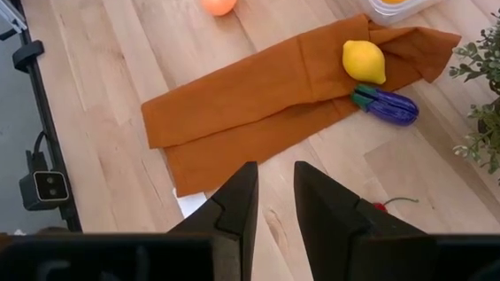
Question: If this image were rotated 180 degrees, on which side of the potted plant would the eggplant be, left or right?
Answer: right

Question: Suppose each object is pasted where the other one was. Is the potted plant now to the right or left of the eggplant?
Answer: left

Question: Pulled directly away from the camera, would the potted plant lead the way ahead of the eggplant?
Answer: no

